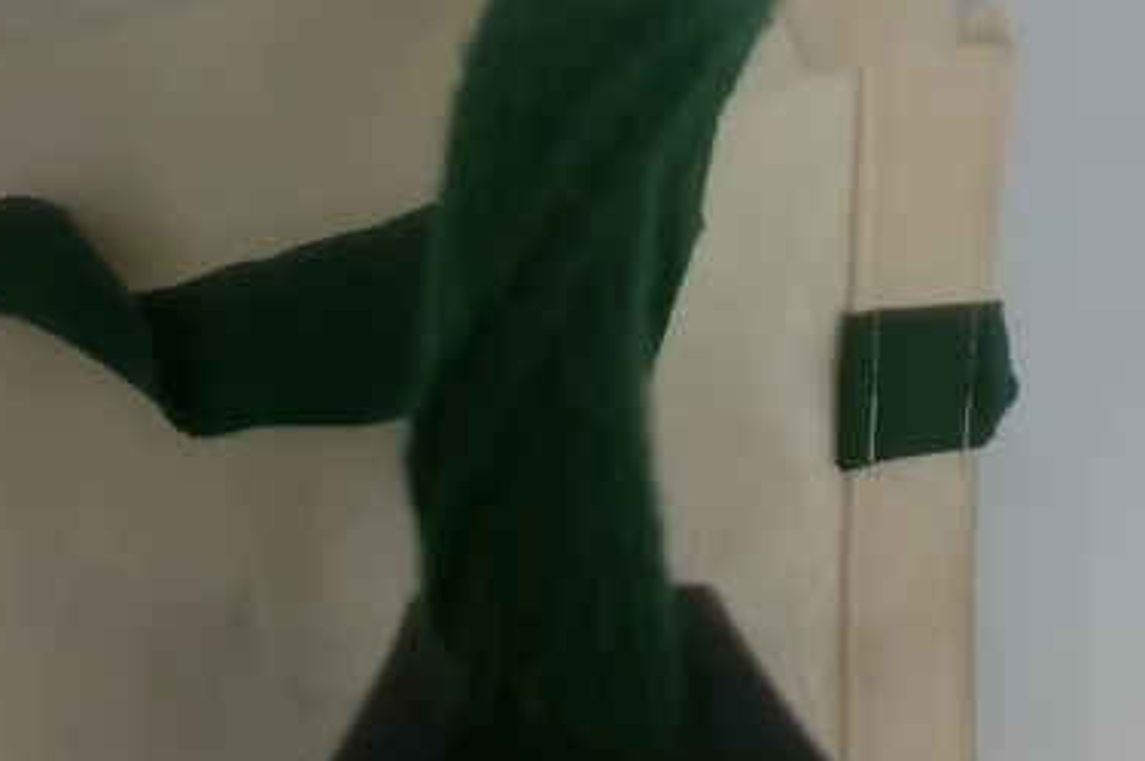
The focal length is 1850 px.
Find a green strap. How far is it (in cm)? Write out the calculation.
Pixel: (930, 385)
Endpoints: (914, 307), (929, 452)
Size in pixels = √((929 - 914)² + (452 - 307)²) = 146 px
Actual size ≈ 3.7 cm
Distance = focal length × actual size / size in pixels = 1850 × 3.7 / 146 = 46.9 cm
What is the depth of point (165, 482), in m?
0.440
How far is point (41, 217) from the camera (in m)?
0.445
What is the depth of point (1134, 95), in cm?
50.9
